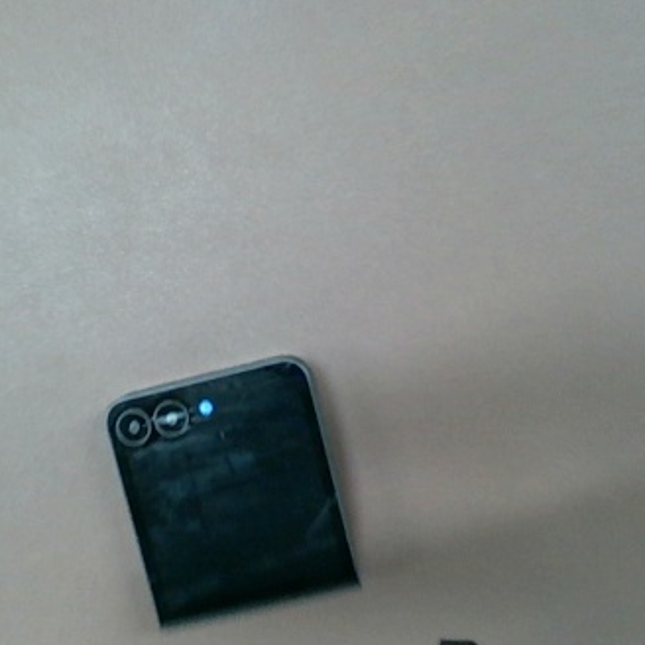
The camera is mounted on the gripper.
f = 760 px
In reality, the small black phone is 73mm wide.
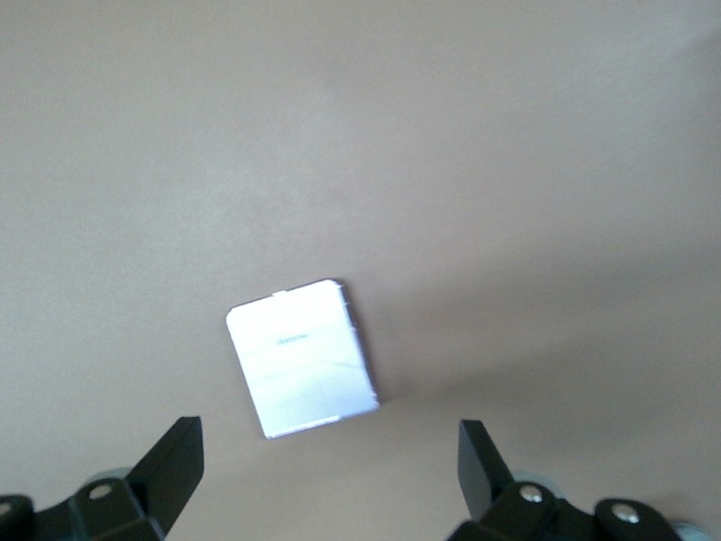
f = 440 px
In reality, the phone is 80mm wide.
